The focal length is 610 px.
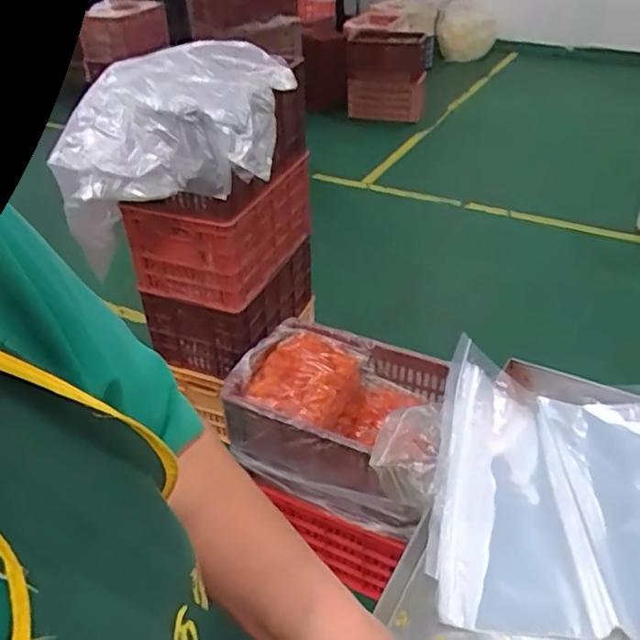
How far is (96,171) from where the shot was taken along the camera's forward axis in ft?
3.760

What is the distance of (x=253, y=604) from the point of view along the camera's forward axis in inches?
12.45

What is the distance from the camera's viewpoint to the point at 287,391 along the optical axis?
4.020ft

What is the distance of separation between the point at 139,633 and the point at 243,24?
2.744m

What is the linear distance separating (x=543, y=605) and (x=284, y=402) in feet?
2.452

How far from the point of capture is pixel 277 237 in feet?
5.070

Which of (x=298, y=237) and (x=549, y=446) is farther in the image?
(x=298, y=237)

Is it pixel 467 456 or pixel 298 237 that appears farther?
pixel 298 237

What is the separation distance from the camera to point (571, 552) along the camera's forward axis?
52.9cm

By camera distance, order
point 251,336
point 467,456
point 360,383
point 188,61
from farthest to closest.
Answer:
point 251,336 > point 360,383 > point 188,61 > point 467,456

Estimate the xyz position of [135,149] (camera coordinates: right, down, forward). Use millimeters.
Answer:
(-351, -324, 1159)

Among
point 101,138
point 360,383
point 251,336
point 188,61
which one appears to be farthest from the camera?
point 251,336

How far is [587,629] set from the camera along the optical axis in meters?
0.479

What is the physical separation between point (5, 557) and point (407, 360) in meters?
1.143

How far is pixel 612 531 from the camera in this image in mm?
560

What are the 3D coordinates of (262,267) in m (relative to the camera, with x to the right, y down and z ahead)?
(-0.140, -0.129, 1.492)

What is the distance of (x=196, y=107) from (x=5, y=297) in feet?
3.118

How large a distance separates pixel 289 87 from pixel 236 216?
313mm

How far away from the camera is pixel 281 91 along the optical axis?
1.349 m

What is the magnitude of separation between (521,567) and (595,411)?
0.196 meters

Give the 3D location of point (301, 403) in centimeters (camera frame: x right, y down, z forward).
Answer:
(-3.7, 16.7, 121.4)

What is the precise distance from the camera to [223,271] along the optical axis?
137.2 centimetres

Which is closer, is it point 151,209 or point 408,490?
point 408,490
